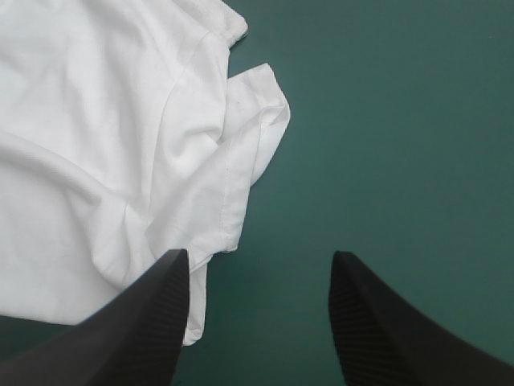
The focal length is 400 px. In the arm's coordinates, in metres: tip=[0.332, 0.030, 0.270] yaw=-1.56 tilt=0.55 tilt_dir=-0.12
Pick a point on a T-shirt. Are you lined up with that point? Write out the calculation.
T-shirt: at (96, 120)
Where the gripper would land: (235, 260)
Gap right in the picture: about -0.105 m
Gap up in the picture: about 0.099 m
Picture right, in the arm's axes = (cos(yaw), sin(yaw)) = (cos(-1.56), sin(-1.56)) = (0.011, -1.000)
Picture up, in the arm's axes = (-sin(yaw), cos(yaw)) = (1.000, 0.011)
Move = gap right * picture right + gap up * picture up = -0.105 * (0.011, -1.000) + 0.099 * (1.000, 0.011) = (0.098, 0.106) m
Target = tip + move = (0.332, 0.030) + (0.098, 0.106) = (0.430, 0.136) m
Length of the move = sqrt(0.098^2 + 0.106^2) = 0.144 m
Lined up (within 0.02 m)? 0.144 >= 0.02, so no
